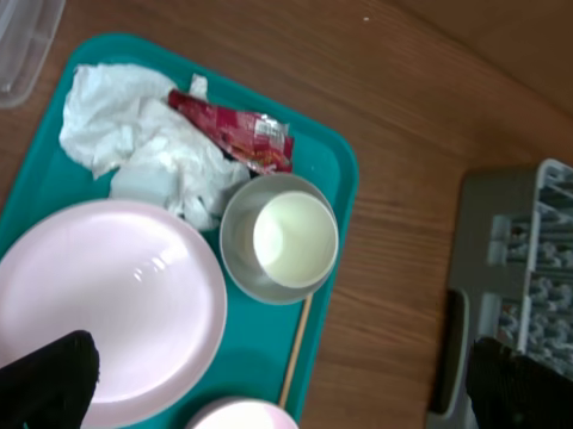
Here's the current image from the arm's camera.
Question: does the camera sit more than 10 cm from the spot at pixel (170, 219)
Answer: Yes

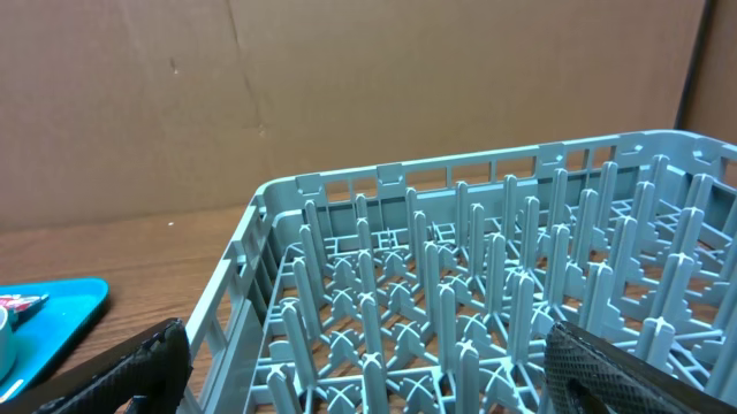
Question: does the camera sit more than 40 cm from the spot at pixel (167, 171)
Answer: Yes

